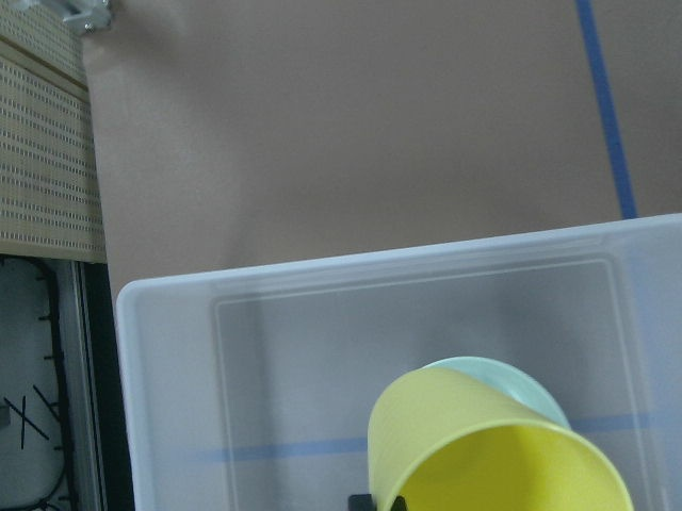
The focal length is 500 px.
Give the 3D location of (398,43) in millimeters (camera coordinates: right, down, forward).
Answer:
(43, -163, 374)

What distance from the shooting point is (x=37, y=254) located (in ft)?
3.071

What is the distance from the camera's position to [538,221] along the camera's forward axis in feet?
1.142

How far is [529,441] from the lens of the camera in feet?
0.683

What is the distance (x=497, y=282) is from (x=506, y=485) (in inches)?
6.40

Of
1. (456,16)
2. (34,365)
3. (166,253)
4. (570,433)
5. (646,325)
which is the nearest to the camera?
(570,433)

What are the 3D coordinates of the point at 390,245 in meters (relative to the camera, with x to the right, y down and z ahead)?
(0.036, -0.010, 0.366)

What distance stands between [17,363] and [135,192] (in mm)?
1003

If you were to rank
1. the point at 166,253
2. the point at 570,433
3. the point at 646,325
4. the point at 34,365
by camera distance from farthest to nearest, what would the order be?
the point at 34,365
the point at 166,253
the point at 646,325
the point at 570,433

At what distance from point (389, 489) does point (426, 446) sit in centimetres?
1.7

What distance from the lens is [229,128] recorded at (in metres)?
0.393

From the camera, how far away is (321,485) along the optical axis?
36.3 centimetres

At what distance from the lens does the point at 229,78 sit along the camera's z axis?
396mm

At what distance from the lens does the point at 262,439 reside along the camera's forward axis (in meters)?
0.373

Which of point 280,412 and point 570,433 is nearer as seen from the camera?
point 570,433

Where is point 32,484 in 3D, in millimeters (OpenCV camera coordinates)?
(-707, 519, 1126)

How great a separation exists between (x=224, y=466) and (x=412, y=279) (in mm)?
201

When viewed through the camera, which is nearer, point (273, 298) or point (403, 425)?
point (403, 425)

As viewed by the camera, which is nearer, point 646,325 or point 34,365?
point 646,325

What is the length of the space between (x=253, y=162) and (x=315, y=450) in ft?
0.735

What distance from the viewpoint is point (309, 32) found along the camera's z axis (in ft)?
1.268

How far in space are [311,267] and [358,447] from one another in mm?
163

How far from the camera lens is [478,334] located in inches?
13.76
